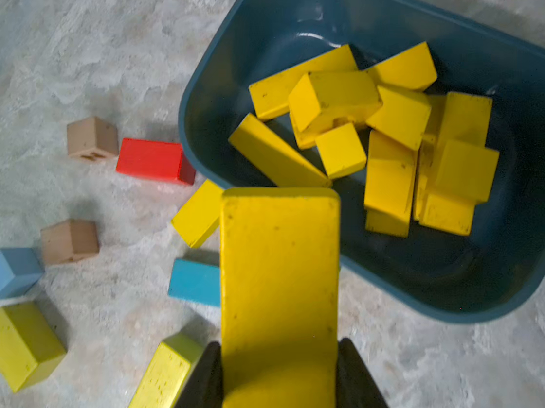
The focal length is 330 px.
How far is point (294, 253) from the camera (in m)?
0.080
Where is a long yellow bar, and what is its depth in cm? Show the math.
Location: (278, 262)
Edge pixels: (221, 326), (337, 326)
Size in pixels = 337 − 221 = 116 px
Physical size ≈ 2.8 cm
Distance from the camera = focal length × physical size ÷ size in pixels = 330 × 2.8 ÷ 116 = 8.0 cm
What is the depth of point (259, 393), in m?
0.081
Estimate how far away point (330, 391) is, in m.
0.081
